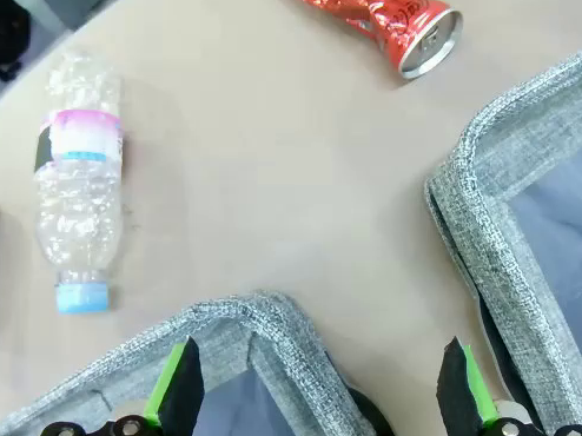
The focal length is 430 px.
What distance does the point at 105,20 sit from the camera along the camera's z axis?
11.69 inches

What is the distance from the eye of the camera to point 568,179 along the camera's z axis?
217mm

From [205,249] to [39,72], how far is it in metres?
0.22

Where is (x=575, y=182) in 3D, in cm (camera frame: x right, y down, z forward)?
(16.9, -2.4, 21.6)

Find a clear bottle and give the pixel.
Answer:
(80, 183)

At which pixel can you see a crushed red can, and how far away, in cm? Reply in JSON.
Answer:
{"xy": [370, 7], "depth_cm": 21.3}

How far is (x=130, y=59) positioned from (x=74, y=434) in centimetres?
26.8

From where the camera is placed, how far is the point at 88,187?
232 mm

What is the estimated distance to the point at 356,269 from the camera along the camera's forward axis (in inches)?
9.22

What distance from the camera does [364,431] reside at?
17.3cm

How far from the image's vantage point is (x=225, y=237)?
0.819 ft

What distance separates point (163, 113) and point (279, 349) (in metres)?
0.18

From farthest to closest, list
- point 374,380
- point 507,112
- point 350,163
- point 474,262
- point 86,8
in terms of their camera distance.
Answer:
point 86,8 → point 350,163 → point 374,380 → point 474,262 → point 507,112

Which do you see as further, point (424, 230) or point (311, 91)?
point (311, 91)

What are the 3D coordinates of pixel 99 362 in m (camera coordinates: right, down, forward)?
(-0.081, 0.060, 0.161)

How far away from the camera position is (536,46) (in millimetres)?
238

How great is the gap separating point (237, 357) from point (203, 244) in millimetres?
70

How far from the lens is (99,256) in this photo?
0.24 meters

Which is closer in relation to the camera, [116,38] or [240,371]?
[240,371]
